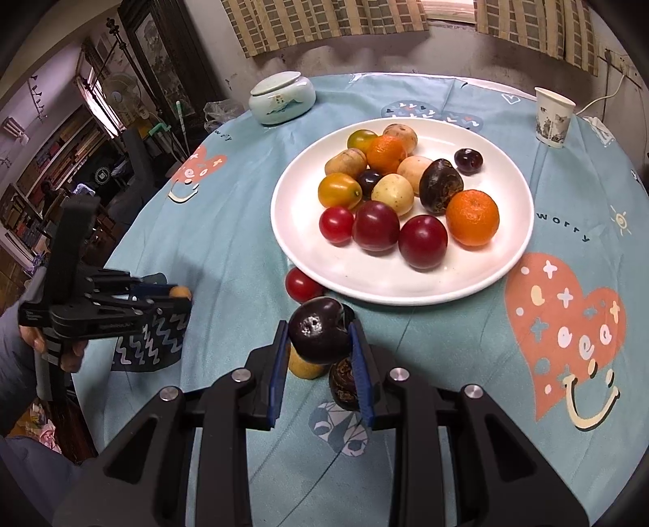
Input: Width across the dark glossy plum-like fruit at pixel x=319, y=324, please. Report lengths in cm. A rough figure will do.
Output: 3 cm.
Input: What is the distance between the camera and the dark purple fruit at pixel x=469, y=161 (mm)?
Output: 211 mm.
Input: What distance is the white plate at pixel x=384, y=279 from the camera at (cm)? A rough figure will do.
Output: 19 cm.
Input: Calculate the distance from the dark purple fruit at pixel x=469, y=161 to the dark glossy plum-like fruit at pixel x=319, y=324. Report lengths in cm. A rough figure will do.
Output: 23 cm.
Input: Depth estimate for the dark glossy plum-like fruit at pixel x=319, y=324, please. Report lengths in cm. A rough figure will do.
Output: 11 cm.
